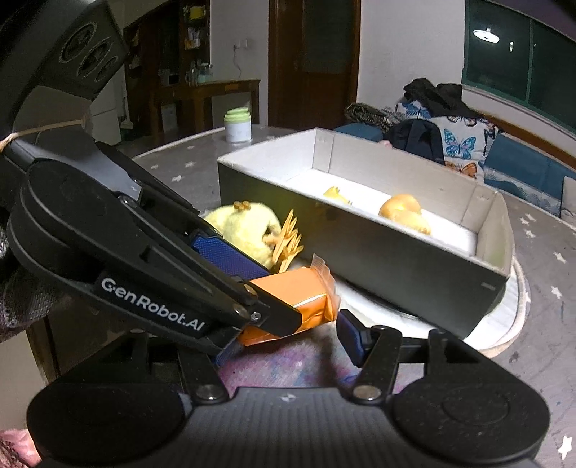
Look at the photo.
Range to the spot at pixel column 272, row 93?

2.24 metres

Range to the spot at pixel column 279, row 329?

0.14 metres

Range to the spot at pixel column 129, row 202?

0.09 metres

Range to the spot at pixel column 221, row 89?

1.96 metres

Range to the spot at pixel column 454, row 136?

1.26 metres

